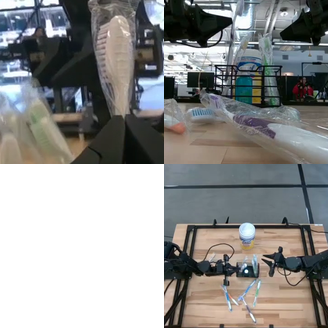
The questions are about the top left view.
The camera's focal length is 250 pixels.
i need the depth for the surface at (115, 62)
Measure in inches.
It's about 4.8 inches away.

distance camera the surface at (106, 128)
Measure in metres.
Depth: 0.090 metres.

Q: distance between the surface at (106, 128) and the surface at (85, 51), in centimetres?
The distance is about 18.4 centimetres.

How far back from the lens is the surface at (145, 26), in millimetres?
251 millimetres or so.

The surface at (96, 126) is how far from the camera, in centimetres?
About 60.5 centimetres from the camera.

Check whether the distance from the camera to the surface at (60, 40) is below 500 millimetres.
Yep

